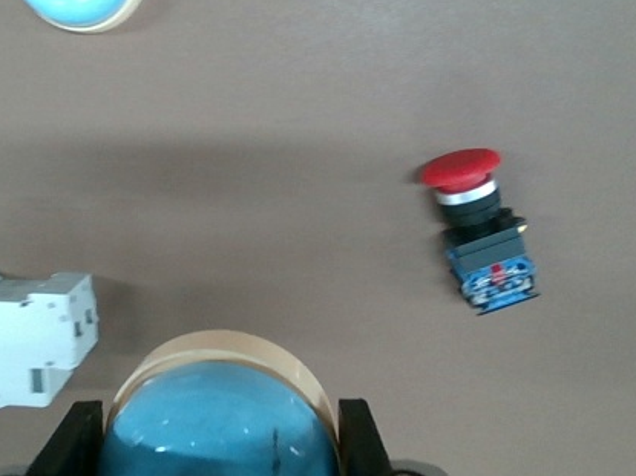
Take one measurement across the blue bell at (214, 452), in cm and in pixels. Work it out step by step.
Physical size ≈ 5.6 cm
Opposite edges: (101, 452), (337, 452)
Size in pixels = 337 − 101 = 236 px
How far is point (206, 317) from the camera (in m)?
0.339
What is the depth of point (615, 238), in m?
0.315
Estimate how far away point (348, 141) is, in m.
0.313
